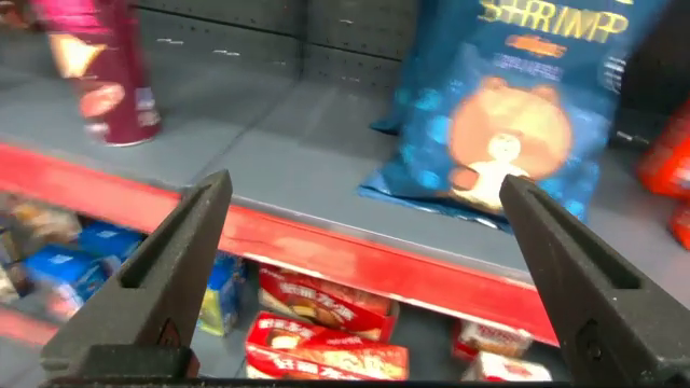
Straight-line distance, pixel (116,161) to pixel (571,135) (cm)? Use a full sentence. Measured in 3D, the distance from pixel (116,161) to pixel (571,135) is 38 cm.
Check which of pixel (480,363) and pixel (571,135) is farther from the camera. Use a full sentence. Of pixel (480,363) and pixel (571,135), the more distant from the viewpoint is pixel (480,363).
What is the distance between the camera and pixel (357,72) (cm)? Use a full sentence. The range from the camera to pixel (357,72) is 50 cm.
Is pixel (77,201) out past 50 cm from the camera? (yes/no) No
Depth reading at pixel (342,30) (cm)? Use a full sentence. From where the picture was taken, pixel (342,30) is about 47 cm away.
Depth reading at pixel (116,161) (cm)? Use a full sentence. In this image, the depth of pixel (116,161) is roughly 32 cm.
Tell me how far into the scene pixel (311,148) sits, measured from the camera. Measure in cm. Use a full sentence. Along the camera's viewing axis, pixel (311,148) is 38 cm out.
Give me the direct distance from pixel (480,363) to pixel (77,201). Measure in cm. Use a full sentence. The 3D distance between pixel (480,363) and pixel (77,201) comes to 54 cm.
